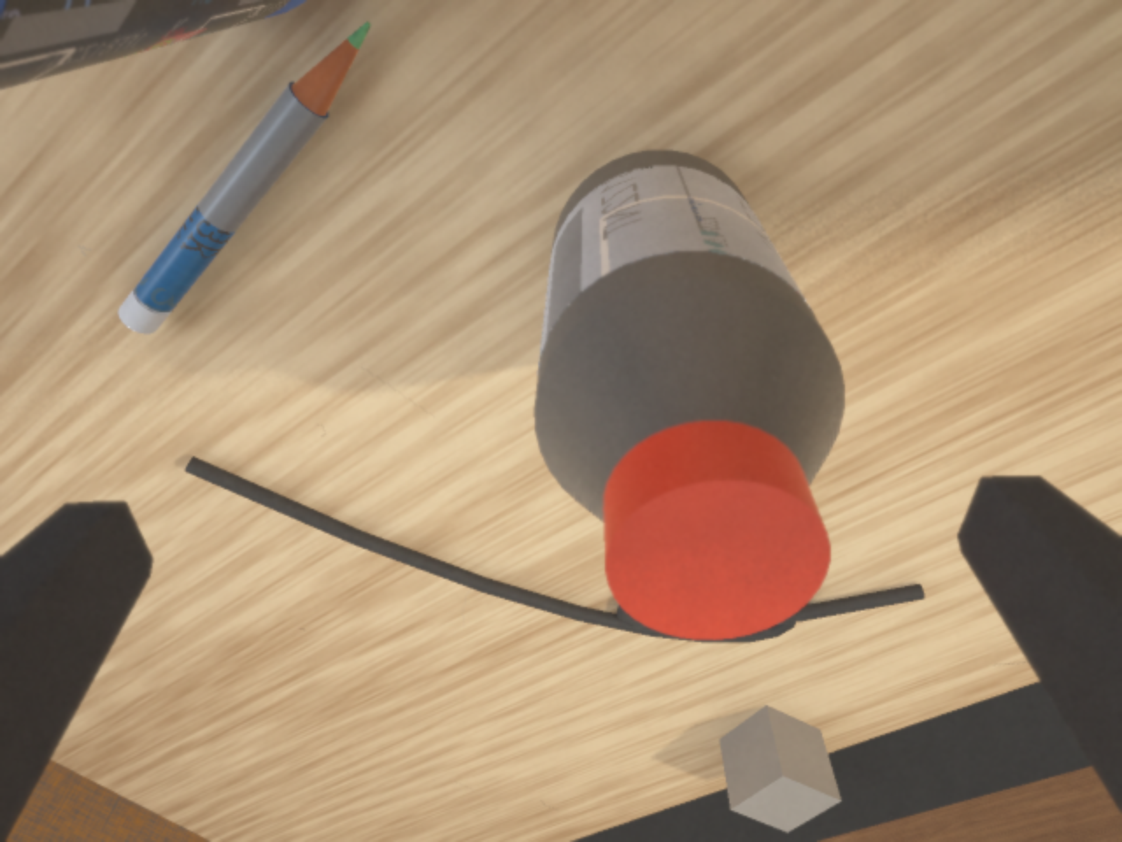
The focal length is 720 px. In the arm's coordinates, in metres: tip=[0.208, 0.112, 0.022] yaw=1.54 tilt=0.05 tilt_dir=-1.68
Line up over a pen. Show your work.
Pen: pixel (239, 188)
Going straight down, the gripper lands at: (566, 336)
Error right in the image ≈ -0.080 m
Error up in the image ≈ 0.005 m
Image right, in the arm's axes = (cos(yaw), sin(yaw)) = (cos(1.54), sin(1.54)) = (0.031, 1.000)
Image up, in the arm's axes = (-sin(yaw), cos(yaw)) = (-1.000, 0.031)
Move = error right * image right + error up * image up = -0.080 * (0.031, 1.000) + 0.005 * (-1.000, 0.031) = (-0.007, -0.080) m
New position = tip + move = (0.208, 0.112) + (-0.007, -0.080) = (0.201, 0.032) m
Length of the move = sqrt((-0.007)^2 + (-0.080)^2) = 0.080 m
Lined up already (within 0.02 m)? 0.080 >= 0.02, so no
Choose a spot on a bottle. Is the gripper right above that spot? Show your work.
Bottle: pixel (686, 397)
Going straight down, the gripper lands at: (566, 336)
Error right in the image ≈ 0.018 m
Error up in the image ≈ 0.000 m
Image right, in the arm's axes = (cos(yaw), sin(yaw)) = (cos(1.54), sin(1.54)) = (0.031, 1.000)
Image up, in the arm's axes = (-sin(yaw), cos(yaw)) = (-1.000, 0.031)
Move = error right * image right + error up * image up = 0.018 * (0.031, 1.000) + 0.000 * (-1.000, 0.031) = (0.001, 0.018) m
New position = tip + move = (0.208, 0.112) + (0.001, 0.018) = (0.209, 0.130) m
Length of the move = sqrt(0.001^2 + 0.018^2) = 0.018 m
Lined up (within 0.02 m)? 0.018 < 0.02, so yes
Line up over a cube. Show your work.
Cube: pixel (777, 769)
Going straight down, the gripper lands at: (566, 336)
Error right in the image ≈ 0.078 m
Error up in the image ≈ -0.215 m
Image right, in the arm's axes = (cos(yaw), sin(yaw)) = (cos(1.54), sin(1.54)) = (0.031, 1.000)
Image up, in the arm's axes = (-sin(yaw), cos(yaw)) = (-1.000, 0.031)
Move = error right * image right + error up * image up = 0.078 * (0.031, 1.000) + (-0.215) * (-1.000, 0.031) = (0.217, 0.071) m
New position = tip + move = (0.208, 0.112) + (0.217, 0.071) = (0.425, 0.183) m
Length of the move = sqrt(0.217^2 + 0.071^2) = 0.228 m
Lined up already (within 0.02 m)? 0.228 >= 0.02, so no
